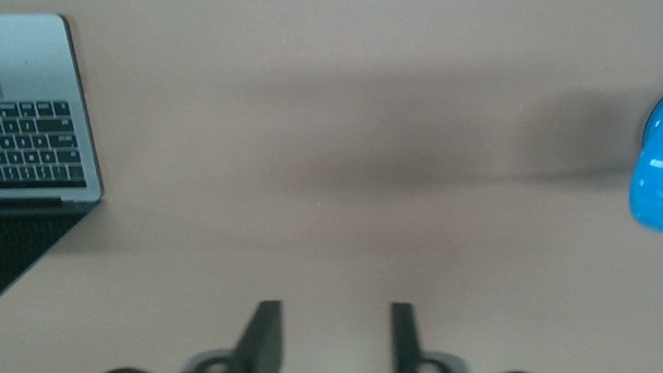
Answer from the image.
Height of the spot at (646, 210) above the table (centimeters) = 21.3
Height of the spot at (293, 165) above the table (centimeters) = 0.0
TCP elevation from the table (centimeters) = 39.4
